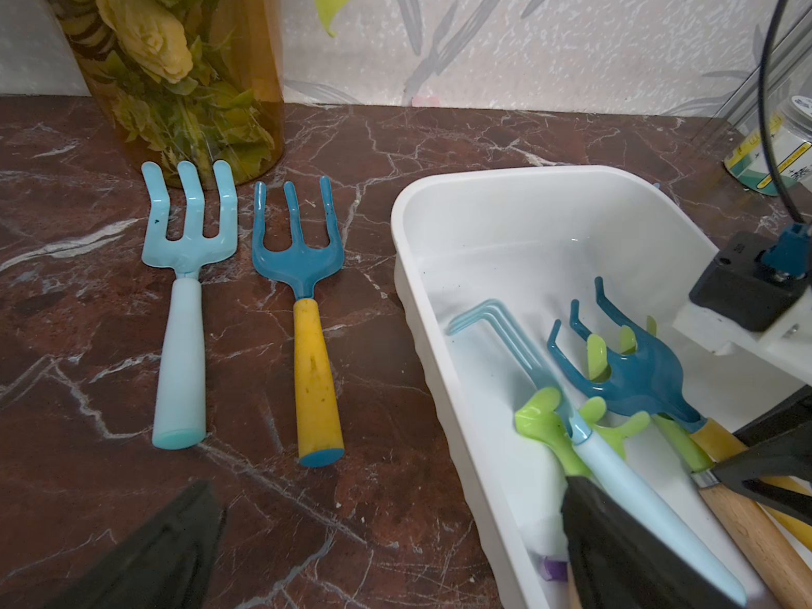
[INFO] horizontal and vertical gripper correction for the wooden handle at pixel (788,577): 23.1 centimeters to the right, then 13.7 centimeters down
[INFO] the yellow handle at pixel (320,435) depth along approach from the fingertips: 7.8 centimeters
[INFO] the yellow handle at pixel (320,435) sideways distance from gripper: 3.8 centimeters to the left
[INFO] remaining stroke from the jaw tips to the wooden handle at pixel (788,577): 4.8 centimeters
